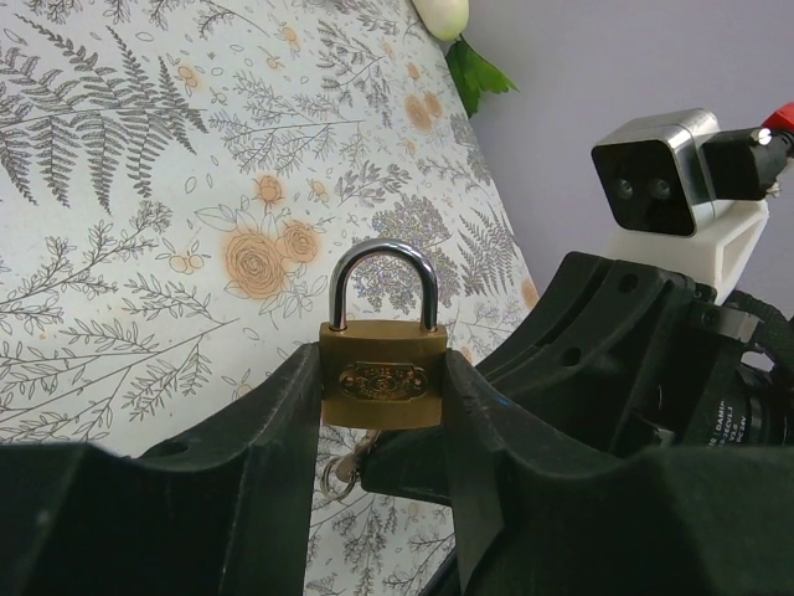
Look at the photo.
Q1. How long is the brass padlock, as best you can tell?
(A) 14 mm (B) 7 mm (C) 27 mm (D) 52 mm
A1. D

